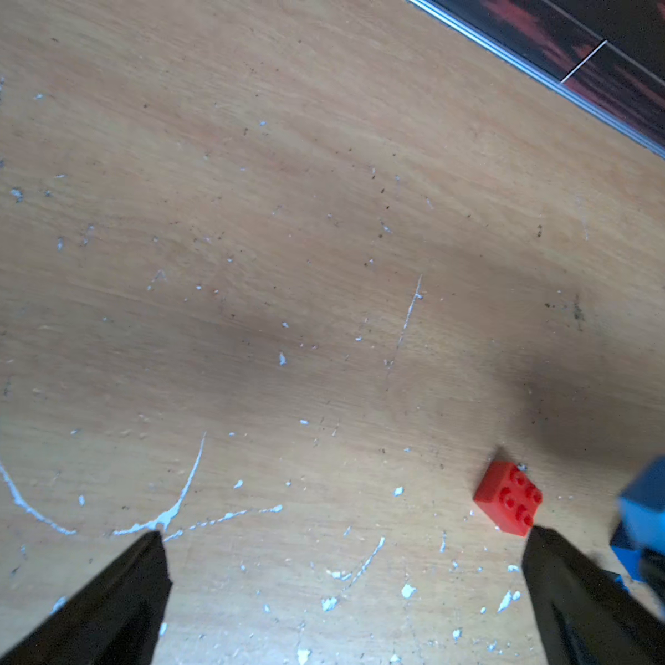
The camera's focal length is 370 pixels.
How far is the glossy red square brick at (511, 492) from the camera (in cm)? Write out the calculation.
Real span: about 3.7 cm
Edge pixels: (496, 524), (522, 472)
Span in pixels = sqrt((522 - 496)^2 + (524 - 472)^2) = 58 px
Distance from the camera = focal length * real span / span in pixels = 370 * 3.7 / 58 = 23.6 cm
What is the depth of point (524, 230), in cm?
34.4
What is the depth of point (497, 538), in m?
0.255
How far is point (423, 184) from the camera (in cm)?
31.2
